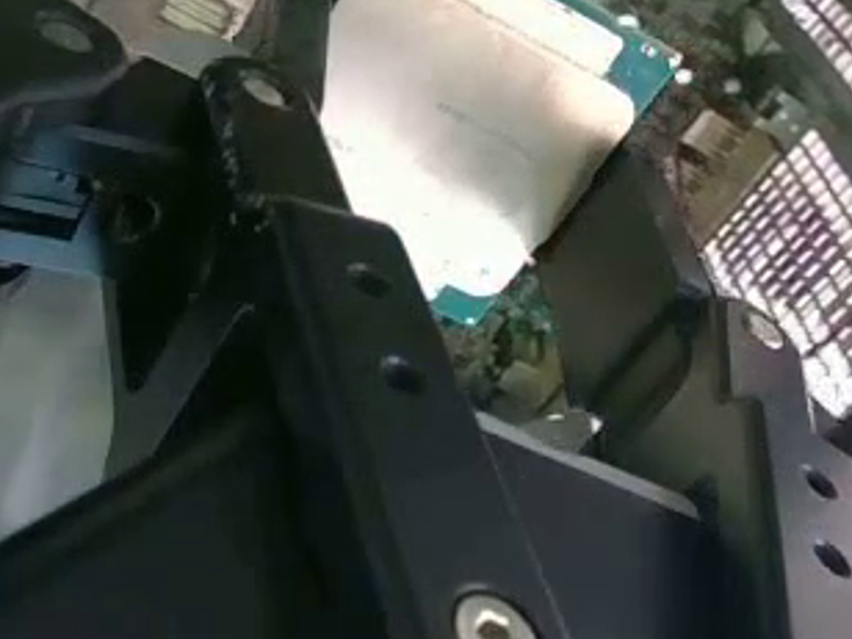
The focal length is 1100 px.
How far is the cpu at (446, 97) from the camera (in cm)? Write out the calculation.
True size: about 4.2 cm
Edge pixels: (333, 10), (576, 198)
Size in pixels = sqrt((576 - 333)^2 + (198 - 10)^2) = 307 px
Depth = focal length * true size / size in pixels = 1100 * 4.2 / 307 = 15.0 cm
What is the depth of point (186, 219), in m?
0.11
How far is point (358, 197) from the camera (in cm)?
15.0
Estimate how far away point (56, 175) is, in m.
0.10
